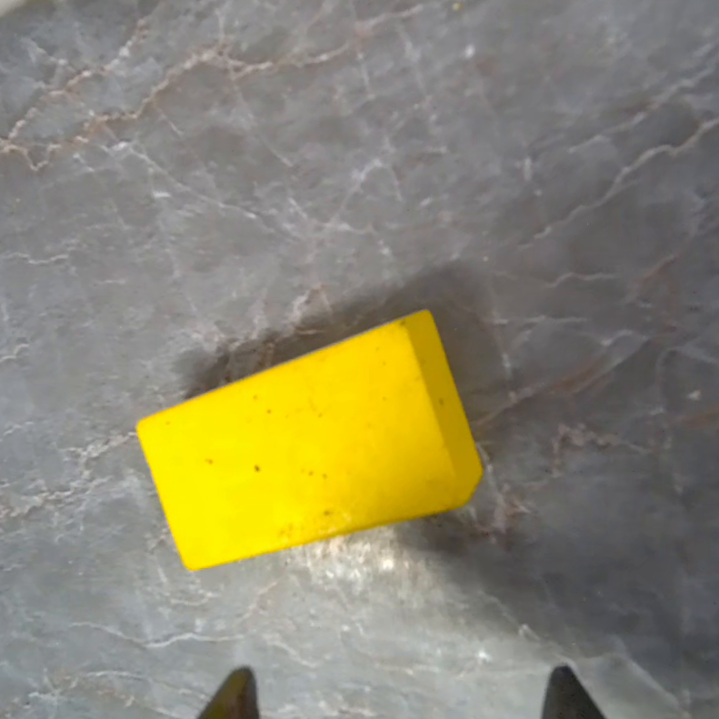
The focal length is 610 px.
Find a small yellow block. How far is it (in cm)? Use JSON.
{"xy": [332, 445], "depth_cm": 10.5}
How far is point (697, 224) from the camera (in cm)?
9.3
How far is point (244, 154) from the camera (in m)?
0.118
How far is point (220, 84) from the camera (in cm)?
11.7
